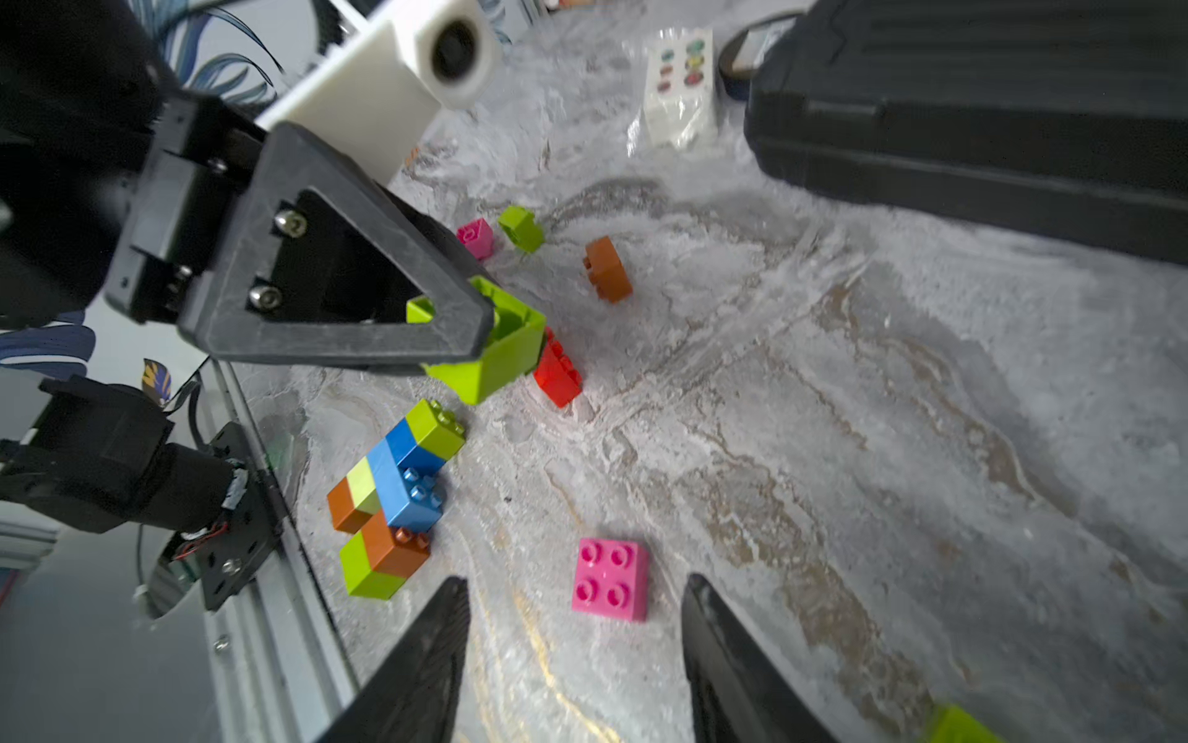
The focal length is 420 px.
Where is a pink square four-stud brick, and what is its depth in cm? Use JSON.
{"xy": [610, 579], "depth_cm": 20.1}
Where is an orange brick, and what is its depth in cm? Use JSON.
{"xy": [607, 271], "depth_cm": 29.0}
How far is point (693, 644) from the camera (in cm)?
8.7
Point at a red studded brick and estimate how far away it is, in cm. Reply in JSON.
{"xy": [556, 374], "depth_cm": 26.6}
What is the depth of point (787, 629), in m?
0.179
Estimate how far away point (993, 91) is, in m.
0.180
